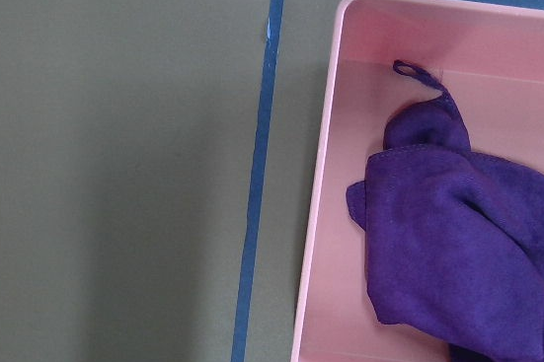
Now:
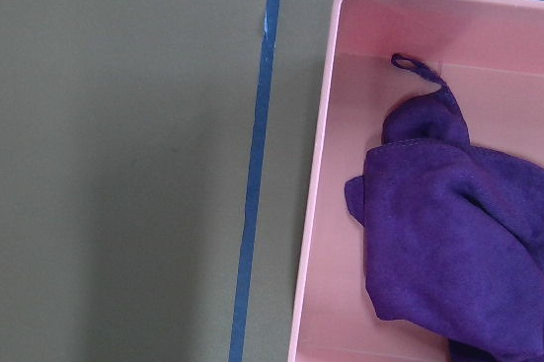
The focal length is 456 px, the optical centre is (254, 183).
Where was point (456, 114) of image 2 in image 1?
[457, 121]
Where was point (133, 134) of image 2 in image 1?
[137, 139]
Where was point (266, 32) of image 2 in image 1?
[269, 38]
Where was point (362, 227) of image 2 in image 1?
[364, 232]
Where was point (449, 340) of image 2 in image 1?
[450, 345]
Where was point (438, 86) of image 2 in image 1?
[439, 92]
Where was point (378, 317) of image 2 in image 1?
[379, 321]
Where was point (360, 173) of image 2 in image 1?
[362, 178]
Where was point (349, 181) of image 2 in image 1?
[351, 185]
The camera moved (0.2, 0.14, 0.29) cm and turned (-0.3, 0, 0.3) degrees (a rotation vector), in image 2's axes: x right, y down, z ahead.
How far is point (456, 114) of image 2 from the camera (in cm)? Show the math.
Match in image 1: (457, 121)
Lens distortion: small
With the camera's turn undone = (457, 121) rotated by (0.3, 0, -0.3) degrees = (457, 118)
Parallax in y = 118 − 114 = 4 px, too small to triangulate
Depth by eye ≈ 33.4 cm
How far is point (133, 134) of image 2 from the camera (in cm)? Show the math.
Match in image 1: (137, 139)
Lens distortion: small
With the camera's turn undone = (137, 139) rotated by (0.3, 0, -0.3) degrees = (137, 137)
Parallax in x = 137 − 133 = 4 px, too small to triangulate
Depth by eye ≈ 35.3 cm
